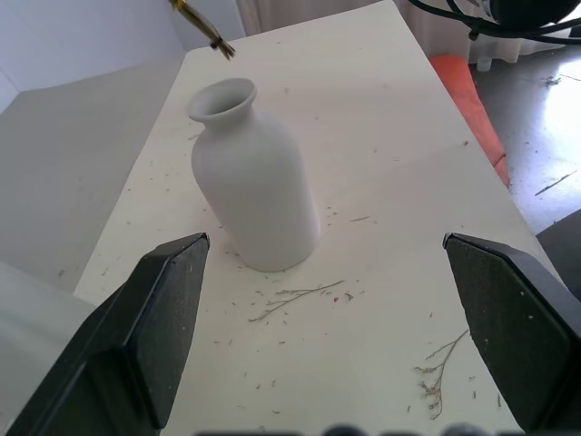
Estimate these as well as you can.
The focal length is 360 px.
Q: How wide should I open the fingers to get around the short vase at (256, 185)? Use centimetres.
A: Just about 7.1 cm.
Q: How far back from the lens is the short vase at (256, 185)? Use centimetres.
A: Estimated at 22.6 cm.
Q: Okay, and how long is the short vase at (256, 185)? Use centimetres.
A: Maybe 14.5 cm.
